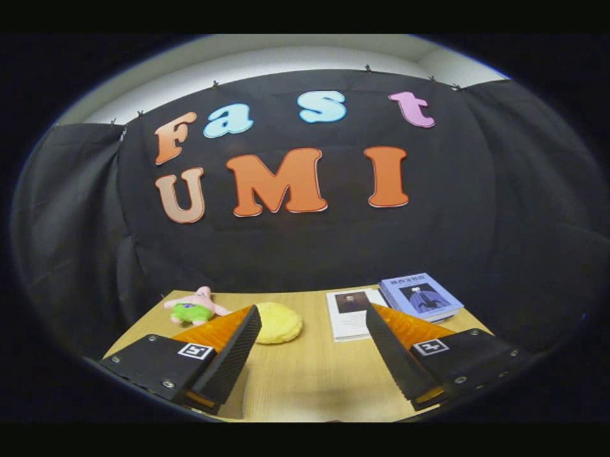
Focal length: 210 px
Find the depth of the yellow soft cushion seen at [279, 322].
Roughly 46.2 cm
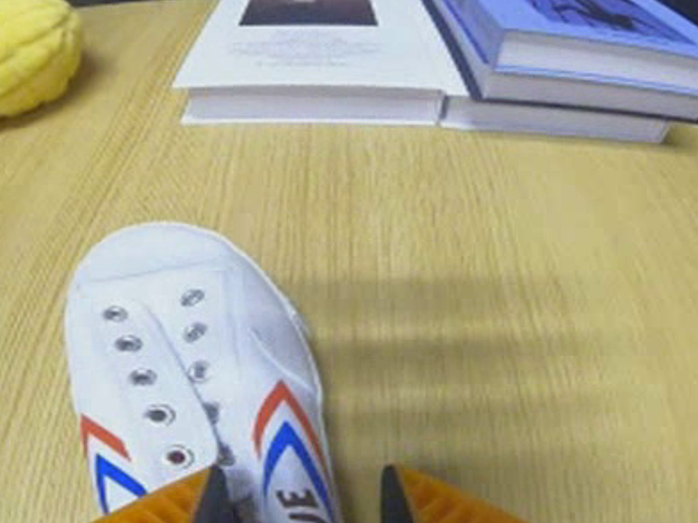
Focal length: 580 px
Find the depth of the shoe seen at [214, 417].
Roughly 17.0 cm
